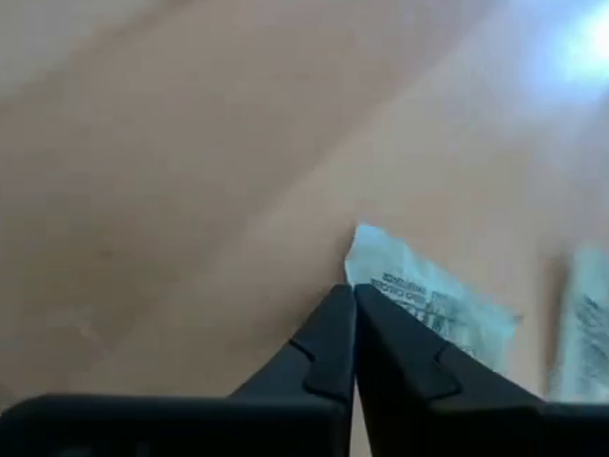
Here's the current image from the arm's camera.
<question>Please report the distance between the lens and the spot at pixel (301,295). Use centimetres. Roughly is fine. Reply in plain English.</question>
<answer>The spot at pixel (301,295) lies at roughly 11 centimetres from the camera.</answer>
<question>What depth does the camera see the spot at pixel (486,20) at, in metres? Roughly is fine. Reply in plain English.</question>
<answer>The spot at pixel (486,20) sits 0.16 metres from the camera.</answer>
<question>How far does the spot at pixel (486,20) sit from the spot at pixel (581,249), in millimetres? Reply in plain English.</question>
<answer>Taking depth into account, the spot at pixel (581,249) and the spot at pixel (486,20) are 94 millimetres apart.</answer>
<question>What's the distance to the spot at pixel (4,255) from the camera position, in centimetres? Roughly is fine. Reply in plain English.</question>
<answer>The distance between the lens and the spot at pixel (4,255) is 8 centimetres.</answer>
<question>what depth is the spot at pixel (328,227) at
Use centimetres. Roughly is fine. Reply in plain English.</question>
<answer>The spot at pixel (328,227) is at a depth of 12 centimetres.</answer>
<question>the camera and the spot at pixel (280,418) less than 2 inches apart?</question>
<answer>yes</answer>
